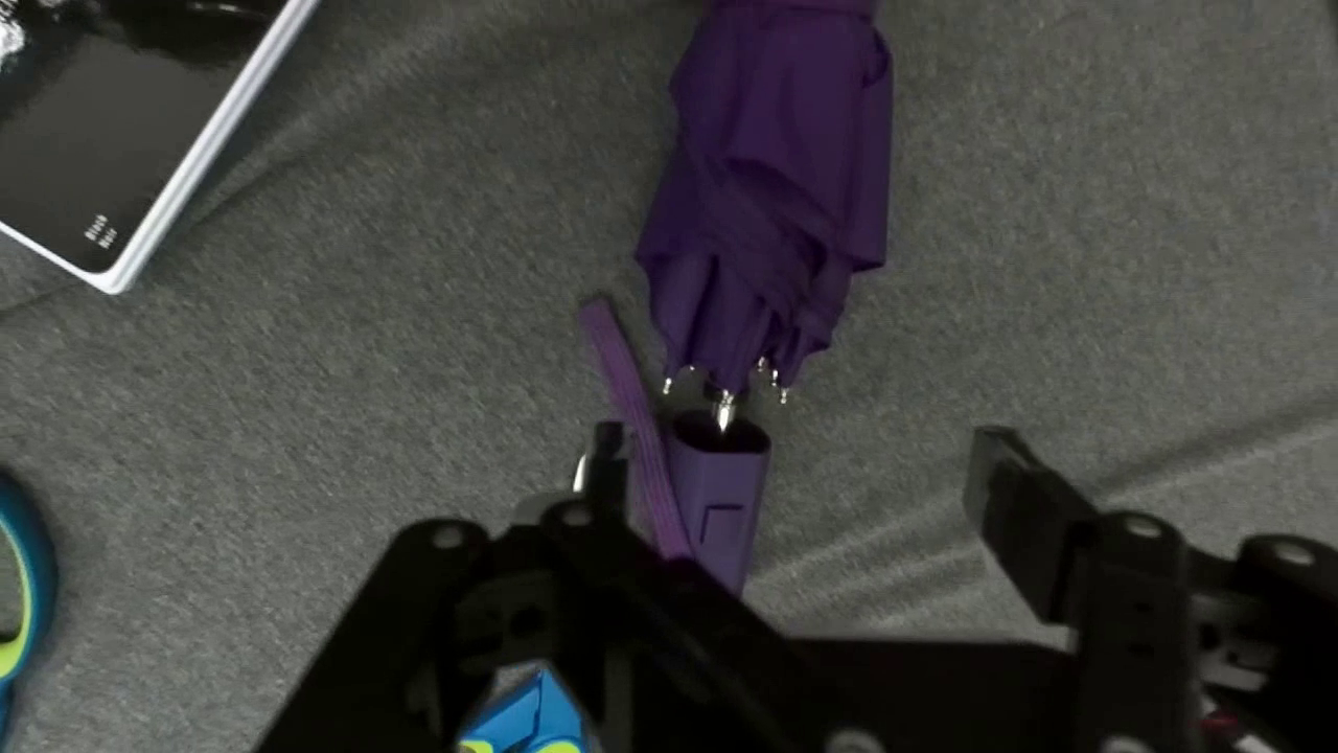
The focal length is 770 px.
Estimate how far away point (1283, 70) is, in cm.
28.9
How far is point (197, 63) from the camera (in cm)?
21.1
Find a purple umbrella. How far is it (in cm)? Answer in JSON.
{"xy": [768, 210], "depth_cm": 21.2}
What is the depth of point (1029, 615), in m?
0.356
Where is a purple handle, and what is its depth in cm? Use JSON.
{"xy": [717, 461], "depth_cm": 26.4}
